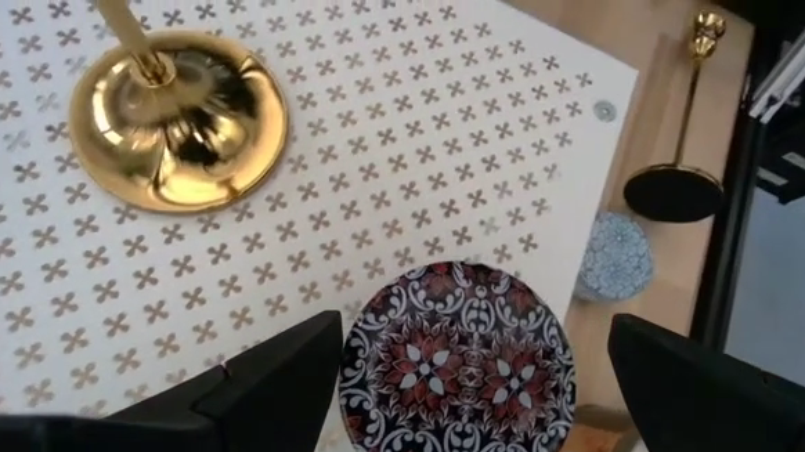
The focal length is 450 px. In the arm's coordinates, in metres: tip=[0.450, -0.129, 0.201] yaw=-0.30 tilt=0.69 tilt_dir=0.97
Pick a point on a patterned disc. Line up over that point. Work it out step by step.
Patterned disc: at (458, 382)
Spot straight below the gripper: (469, 333)
Offset right in the image: about -0.003 m
Offset up in the image: about -0.013 m
Image right, in the arm's axes = (cos(yaw), sin(yaw)) = (cos(-0.30), sin(-0.30)) = (0.955, -0.296)
Image up, in the arm's axes = (-sin(yaw), cos(yaw)) = (0.296, 0.955)
Move = offset right * image right + offset up * image up = -0.003 * (0.955, -0.296) + (-0.013) * (0.296, 0.955) = (-0.007, -0.012) m
New position = tip + move = (0.450, -0.129) + (-0.007, -0.012) = (0.443, -0.141) m
Distance to move = sqrt((-0.007)^2 + (-0.012)^2) = 0.014 m
Already lined up (within 0.02 m)? 0.014 < 0.02, so yes
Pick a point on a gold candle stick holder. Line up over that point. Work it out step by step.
Gold candle stick holder: at (177, 109)
Spot straight below the gripper: (469, 333)
Offset right in the image: about -0.087 m
Offset up in the image: about 0.071 m
Image right, in the arm's axes = (cos(yaw), sin(yaw)) = (cos(-0.30), sin(-0.30)) = (0.955, -0.296)
Image up, in the arm's axes = (-sin(yaw), cos(yaw)) = (0.296, 0.955)
Move = offset right * image right + offset up * image up = -0.087 * (0.955, -0.296) + 0.071 * (0.296, 0.955) = (-0.062, 0.094) m
New position = tip + move = (0.450, -0.129) + (-0.062, 0.094) = (0.388, -0.035) m
Distance to move = sqrt((-0.062)^2 + 0.094^2) = 0.113 m
Already lined up (within 0.02 m)? 0.113 >= 0.02, so no
